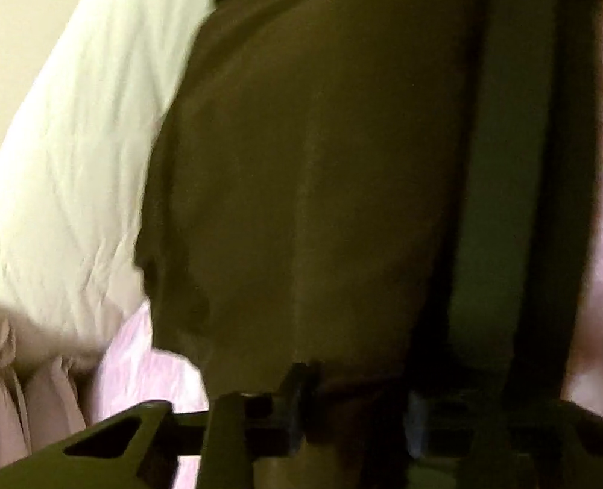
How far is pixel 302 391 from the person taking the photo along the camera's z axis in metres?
0.111

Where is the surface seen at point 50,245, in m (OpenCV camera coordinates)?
(-0.301, -0.003, 0.477)

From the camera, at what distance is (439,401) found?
93 mm

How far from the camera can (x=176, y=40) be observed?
380 millimetres

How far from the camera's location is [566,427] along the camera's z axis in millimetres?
71

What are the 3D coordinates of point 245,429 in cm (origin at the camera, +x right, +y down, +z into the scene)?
(-1.3, 3.9, 8.8)

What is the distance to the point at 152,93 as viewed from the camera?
0.405 meters

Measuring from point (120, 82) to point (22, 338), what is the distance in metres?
0.384

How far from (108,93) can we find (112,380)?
371 millimetres

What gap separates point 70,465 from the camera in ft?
0.213

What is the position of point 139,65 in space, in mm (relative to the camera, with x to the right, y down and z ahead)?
(-160, -172, 390)

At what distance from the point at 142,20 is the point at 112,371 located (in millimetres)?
440

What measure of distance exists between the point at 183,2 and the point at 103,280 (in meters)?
0.332

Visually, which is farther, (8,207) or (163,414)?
(8,207)

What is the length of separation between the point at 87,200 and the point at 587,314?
0.471 meters

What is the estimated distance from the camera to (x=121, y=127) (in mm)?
420

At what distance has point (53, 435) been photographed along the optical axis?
517 mm

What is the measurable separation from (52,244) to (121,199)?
11.4cm

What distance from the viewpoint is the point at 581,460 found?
5.9 centimetres
